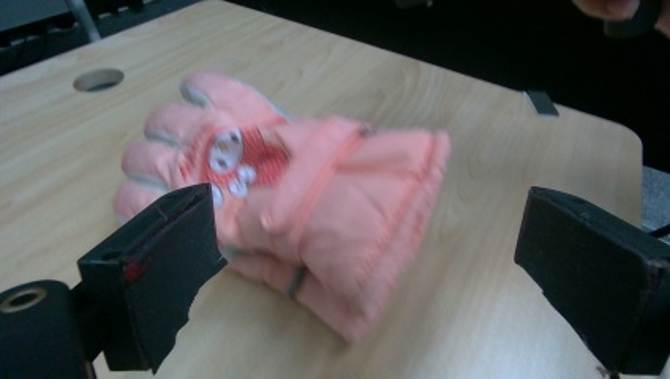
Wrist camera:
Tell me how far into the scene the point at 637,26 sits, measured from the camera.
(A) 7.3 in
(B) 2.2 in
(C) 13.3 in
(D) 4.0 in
A
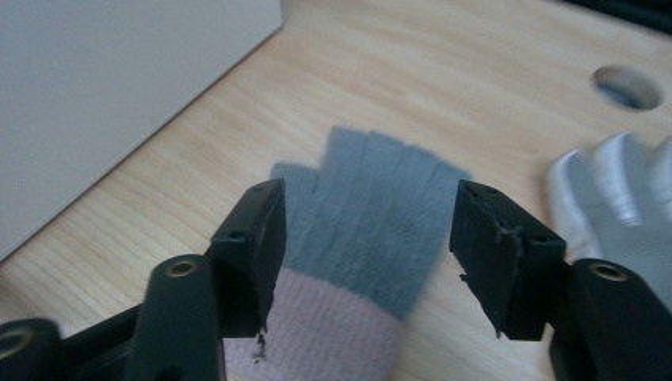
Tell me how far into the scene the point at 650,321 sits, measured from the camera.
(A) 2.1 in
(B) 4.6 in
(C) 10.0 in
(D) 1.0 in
A
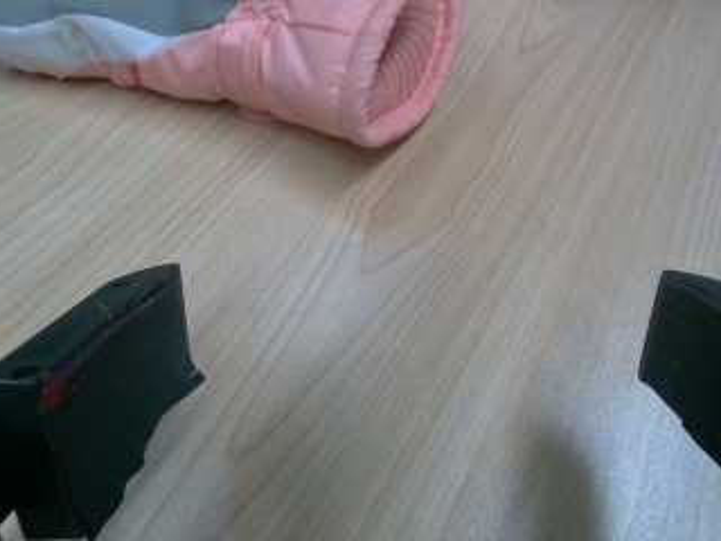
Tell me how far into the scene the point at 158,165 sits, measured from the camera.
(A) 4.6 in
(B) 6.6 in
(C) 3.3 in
B
